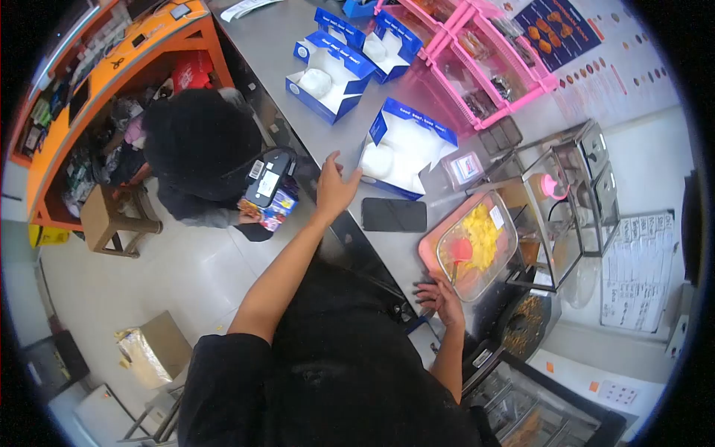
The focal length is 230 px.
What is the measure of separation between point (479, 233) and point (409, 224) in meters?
0.224

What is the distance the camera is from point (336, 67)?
505 millimetres

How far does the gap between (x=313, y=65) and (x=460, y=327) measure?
800 mm

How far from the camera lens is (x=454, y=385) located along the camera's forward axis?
0.385 metres

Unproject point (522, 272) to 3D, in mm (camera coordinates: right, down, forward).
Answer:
(639, 165, 659)

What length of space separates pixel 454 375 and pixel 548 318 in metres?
0.618

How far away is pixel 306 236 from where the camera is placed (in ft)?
1.326

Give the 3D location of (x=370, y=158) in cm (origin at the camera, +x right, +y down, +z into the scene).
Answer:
(4.8, -16.1, 51.6)

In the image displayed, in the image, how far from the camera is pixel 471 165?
611mm

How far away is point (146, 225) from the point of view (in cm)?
109.6

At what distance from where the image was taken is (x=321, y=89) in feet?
1.673

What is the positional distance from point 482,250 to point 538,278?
27.9 centimetres

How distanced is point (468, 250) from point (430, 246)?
0.107 meters

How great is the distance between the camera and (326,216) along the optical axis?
1.408 ft

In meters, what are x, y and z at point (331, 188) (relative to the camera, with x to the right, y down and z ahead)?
(-0.036, -0.075, 0.442)

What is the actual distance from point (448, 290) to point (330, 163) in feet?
1.373

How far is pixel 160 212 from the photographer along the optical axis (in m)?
1.185

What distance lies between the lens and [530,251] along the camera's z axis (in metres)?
0.607
